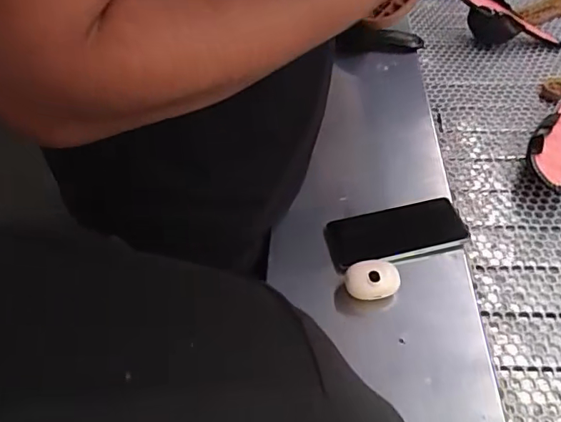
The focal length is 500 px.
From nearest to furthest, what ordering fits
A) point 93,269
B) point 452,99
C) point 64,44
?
point 93,269 → point 64,44 → point 452,99

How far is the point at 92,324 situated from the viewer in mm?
237

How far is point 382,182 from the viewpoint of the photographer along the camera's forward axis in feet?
2.201

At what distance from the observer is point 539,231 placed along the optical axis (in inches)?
24.71

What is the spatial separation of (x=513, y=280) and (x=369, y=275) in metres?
0.188

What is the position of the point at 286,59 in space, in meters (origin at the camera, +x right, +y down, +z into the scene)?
(0.005, -0.113, 0.374)

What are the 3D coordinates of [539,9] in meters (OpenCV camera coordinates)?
(0.523, -0.405, 0.974)

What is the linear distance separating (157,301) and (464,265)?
442mm

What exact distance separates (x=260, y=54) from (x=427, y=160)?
40.8cm

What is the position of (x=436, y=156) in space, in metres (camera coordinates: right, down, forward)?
(0.223, -0.078, 0.699)

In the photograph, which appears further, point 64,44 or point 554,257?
point 554,257

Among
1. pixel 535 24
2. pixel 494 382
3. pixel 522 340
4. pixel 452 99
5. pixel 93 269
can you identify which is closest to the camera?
pixel 93 269

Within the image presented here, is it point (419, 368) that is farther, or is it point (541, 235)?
point (541, 235)

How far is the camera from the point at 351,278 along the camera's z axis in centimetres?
55.3

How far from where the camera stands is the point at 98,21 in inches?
10.99

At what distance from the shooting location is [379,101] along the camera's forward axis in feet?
2.718

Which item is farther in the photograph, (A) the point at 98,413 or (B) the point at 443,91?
(B) the point at 443,91

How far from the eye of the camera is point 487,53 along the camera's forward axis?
90.6cm

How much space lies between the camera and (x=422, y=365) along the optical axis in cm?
49.4

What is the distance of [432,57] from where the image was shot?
2.996 feet

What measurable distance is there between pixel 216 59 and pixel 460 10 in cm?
87.8

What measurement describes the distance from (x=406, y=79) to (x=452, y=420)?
23.20 inches

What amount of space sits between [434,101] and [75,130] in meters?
0.645
